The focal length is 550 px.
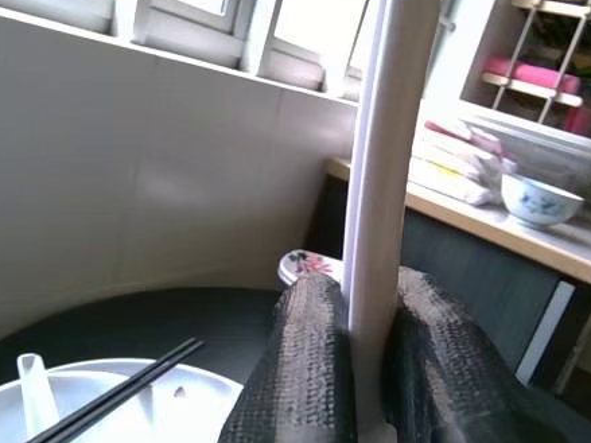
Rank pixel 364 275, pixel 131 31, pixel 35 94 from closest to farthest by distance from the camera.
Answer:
pixel 364 275
pixel 35 94
pixel 131 31

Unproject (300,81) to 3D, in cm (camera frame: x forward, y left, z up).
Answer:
(87.0, -0.9, 21.8)

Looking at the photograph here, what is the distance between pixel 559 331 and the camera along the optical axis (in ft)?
2.32

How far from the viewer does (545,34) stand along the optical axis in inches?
47.53

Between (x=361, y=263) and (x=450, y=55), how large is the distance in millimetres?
1141

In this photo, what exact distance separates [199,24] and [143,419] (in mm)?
497

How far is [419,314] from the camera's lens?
0.08 meters

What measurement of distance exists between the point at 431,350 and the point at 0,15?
451 mm

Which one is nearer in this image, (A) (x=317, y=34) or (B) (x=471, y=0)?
(A) (x=317, y=34)

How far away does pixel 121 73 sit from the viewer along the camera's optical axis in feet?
1.67

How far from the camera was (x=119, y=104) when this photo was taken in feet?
1.70

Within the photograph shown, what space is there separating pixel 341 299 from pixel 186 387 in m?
0.35

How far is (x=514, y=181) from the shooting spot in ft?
2.50

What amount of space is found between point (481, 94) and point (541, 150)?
1.026 ft

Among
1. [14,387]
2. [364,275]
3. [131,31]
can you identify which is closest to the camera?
[364,275]

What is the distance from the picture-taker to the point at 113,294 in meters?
0.59

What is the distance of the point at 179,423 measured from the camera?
1.233ft

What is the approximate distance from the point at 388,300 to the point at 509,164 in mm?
864

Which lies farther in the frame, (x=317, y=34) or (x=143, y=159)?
(x=317, y=34)

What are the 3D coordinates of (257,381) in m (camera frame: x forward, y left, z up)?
(0.066, 0.005, -0.020)

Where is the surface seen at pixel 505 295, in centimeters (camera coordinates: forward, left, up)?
(72.1, -28.4, -10.1)

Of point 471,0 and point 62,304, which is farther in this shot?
point 471,0

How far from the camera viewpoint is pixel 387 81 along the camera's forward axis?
7.9 centimetres
